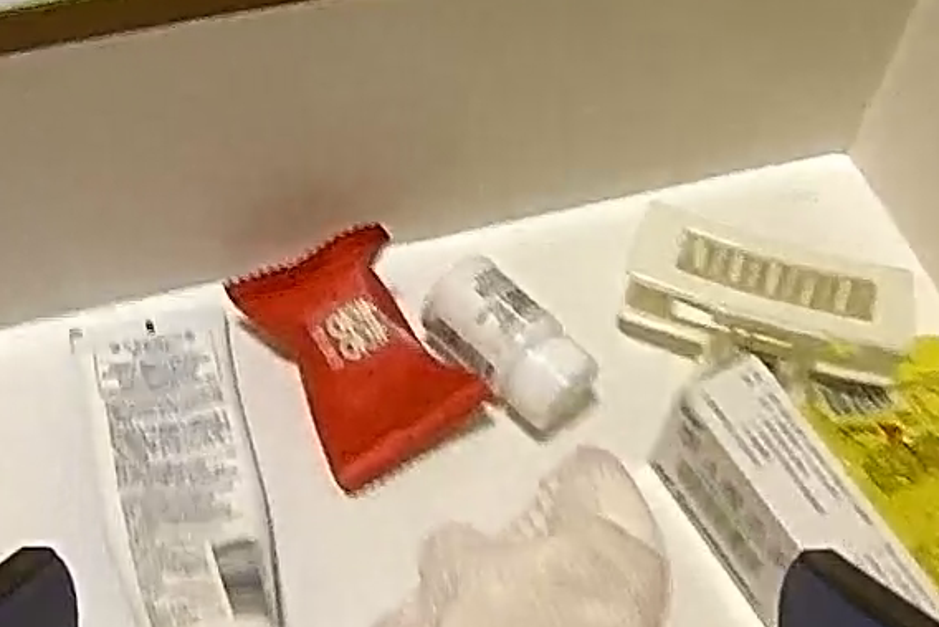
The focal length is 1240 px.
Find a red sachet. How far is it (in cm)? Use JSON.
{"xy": [354, 376], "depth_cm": 33.0}
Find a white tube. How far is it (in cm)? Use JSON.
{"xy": [181, 475], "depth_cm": 31.5}
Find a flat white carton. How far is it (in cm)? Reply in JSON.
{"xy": [767, 500], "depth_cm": 29.9}
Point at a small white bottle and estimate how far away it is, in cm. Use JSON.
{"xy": [511, 335], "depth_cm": 33.7}
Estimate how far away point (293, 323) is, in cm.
33.7
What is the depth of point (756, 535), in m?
0.31
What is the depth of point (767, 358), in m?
0.35
